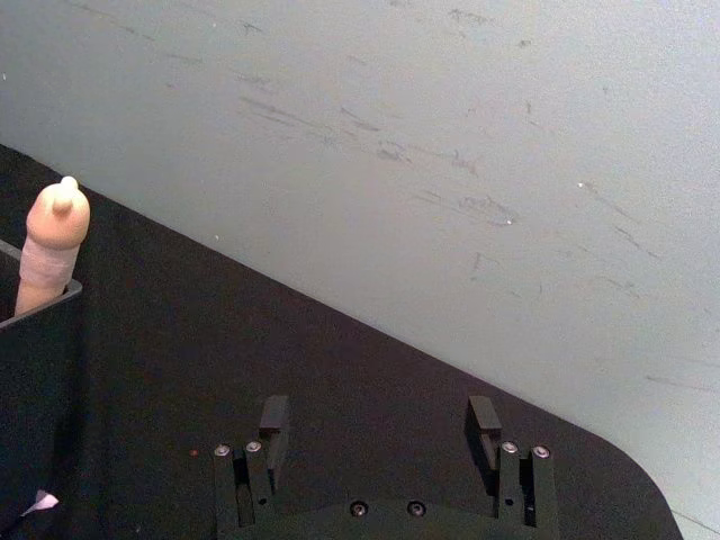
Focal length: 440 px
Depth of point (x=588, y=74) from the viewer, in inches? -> around 12.9 inches
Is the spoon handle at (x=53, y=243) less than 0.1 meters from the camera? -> no
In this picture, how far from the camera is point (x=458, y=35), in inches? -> around 13.6 inches
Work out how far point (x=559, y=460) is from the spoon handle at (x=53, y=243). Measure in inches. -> around 15.3 inches
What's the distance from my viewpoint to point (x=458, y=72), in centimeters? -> around 35.4 centimeters
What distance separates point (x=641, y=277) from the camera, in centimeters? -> around 36.8 centimeters
